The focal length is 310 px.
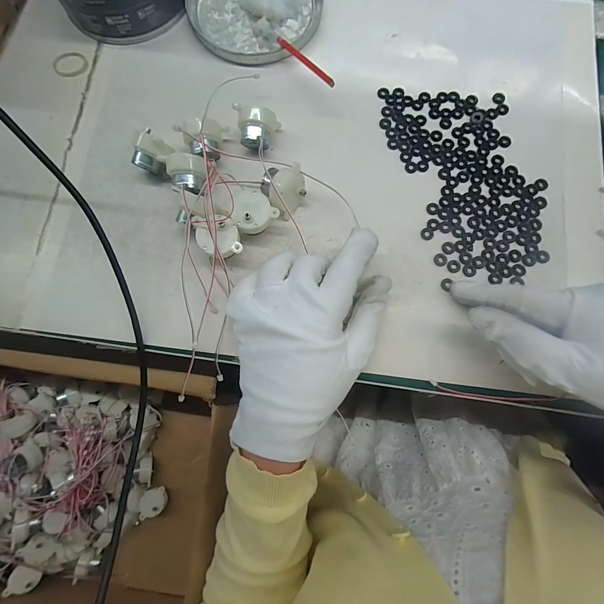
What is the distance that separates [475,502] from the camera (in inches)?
9.00

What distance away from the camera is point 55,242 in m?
0.264

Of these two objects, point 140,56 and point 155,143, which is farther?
point 140,56

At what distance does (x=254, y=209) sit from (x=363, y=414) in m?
0.282

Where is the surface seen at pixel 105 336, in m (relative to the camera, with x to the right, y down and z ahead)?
(-0.162, 0.029, 0.255)

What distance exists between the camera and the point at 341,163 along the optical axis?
0.273 meters

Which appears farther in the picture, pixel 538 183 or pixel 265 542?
pixel 538 183

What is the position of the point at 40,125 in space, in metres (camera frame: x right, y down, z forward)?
(-0.238, -0.161, 0.281)

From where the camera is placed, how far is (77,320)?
25.5 cm

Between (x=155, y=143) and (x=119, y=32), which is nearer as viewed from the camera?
(x=155, y=143)

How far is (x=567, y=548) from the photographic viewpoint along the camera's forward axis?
17.9 cm

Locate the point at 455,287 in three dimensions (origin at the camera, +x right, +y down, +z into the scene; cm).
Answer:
(12.1, -1.2, 24.4)

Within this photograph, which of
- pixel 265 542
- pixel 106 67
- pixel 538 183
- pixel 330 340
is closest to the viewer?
pixel 330 340

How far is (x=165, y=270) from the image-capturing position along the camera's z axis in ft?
0.853

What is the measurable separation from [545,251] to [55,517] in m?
0.593

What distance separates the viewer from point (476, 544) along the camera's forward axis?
0.197 meters

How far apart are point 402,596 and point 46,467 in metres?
0.429

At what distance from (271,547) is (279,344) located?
0.161 metres

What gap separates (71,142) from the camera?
0.920 ft

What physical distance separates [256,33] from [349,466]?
0.447 metres

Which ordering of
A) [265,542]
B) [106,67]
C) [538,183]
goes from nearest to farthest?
[265,542] → [538,183] → [106,67]

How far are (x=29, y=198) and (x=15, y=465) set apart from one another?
31.3cm

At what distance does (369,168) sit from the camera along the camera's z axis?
0.272 metres
